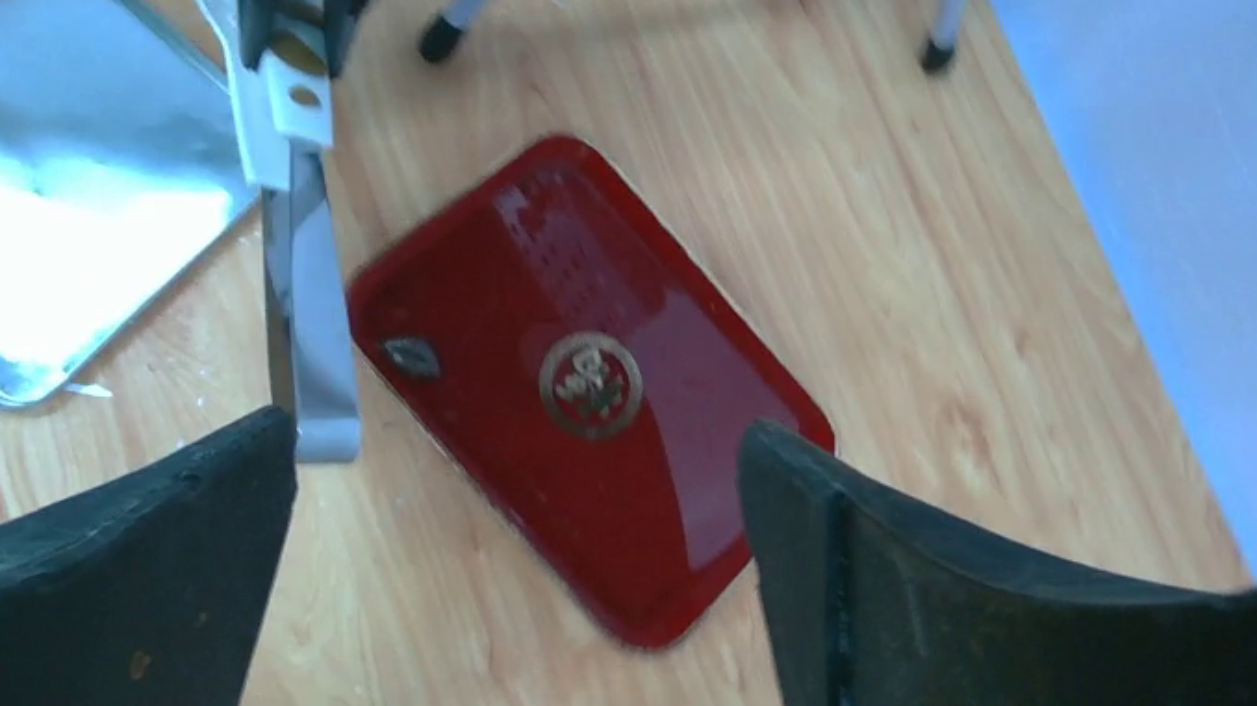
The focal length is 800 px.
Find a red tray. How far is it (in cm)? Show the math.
Location: (596, 395)
Edge pixels: (481, 489), (713, 286)
Size in the image = sqrt((713 - 481)^2 + (489 - 286)^2) = 308 px
Real size: about 16.8 cm
Distance from the camera = focal length * real size / size in the image = 800 * 16.8 / 308 = 43.6 cm
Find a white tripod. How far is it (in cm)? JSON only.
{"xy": [436, 43], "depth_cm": 42.1}
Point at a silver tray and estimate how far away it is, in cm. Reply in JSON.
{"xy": [6, 173], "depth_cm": 37.5}
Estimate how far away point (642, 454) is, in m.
0.418
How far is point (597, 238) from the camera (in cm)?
43.5
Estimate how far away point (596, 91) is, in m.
0.454
